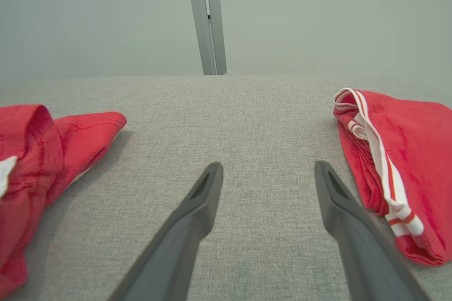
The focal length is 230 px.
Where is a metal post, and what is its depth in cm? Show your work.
Pixel: (204, 28)
Edges: (195, 29), (222, 28)
Size in pixels = √((222 - 195)² + (29 - 28)²) = 27 px
True size ≈ 7.4 cm
Depth = focal length · true size / size in pixels = 230 · 7.4 / 27 = 63.0 cm
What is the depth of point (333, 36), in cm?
65.8
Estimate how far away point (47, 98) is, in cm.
31.7
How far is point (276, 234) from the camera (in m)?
0.16
